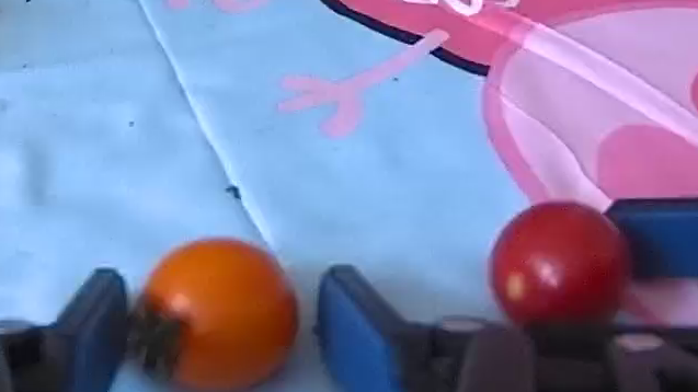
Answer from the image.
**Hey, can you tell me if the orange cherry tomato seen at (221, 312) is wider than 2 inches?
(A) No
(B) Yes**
A

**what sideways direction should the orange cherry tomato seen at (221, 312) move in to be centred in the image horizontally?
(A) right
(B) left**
A

